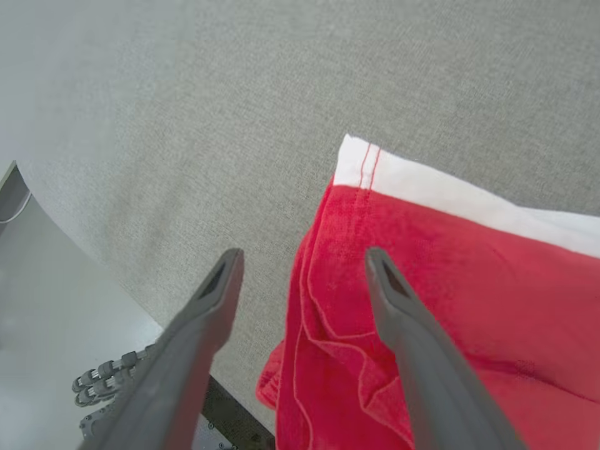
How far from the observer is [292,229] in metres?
0.21

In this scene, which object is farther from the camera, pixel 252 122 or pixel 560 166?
pixel 252 122

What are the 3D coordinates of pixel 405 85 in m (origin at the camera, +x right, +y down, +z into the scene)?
(0.068, -0.090, 0.193)

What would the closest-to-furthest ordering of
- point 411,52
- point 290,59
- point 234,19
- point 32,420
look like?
point 411,52 → point 290,59 → point 234,19 → point 32,420

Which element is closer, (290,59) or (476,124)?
(476,124)

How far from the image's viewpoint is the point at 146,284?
25.7 centimetres

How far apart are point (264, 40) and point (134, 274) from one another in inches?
8.64

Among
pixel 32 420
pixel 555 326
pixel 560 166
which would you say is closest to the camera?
pixel 555 326

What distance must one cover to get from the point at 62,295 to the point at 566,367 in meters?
0.88

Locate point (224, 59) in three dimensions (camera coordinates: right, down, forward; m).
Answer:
(-0.062, -0.135, 0.249)

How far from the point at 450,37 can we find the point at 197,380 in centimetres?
23.2

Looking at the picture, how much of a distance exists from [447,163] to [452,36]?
3.45 inches

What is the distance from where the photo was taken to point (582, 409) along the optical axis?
117 mm

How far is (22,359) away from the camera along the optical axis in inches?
28.02

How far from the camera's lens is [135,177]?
27.1cm

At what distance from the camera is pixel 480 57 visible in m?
0.18

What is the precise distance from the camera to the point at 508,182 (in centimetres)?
16.4

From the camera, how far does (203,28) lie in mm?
266

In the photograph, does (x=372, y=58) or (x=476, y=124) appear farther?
(x=372, y=58)

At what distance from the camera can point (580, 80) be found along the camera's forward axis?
0.16 metres

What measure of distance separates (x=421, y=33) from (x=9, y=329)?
104.0 centimetres

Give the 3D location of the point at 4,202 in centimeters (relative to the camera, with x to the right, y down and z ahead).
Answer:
(-82.3, -6.4, 85.6)

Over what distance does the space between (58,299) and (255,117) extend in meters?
0.75
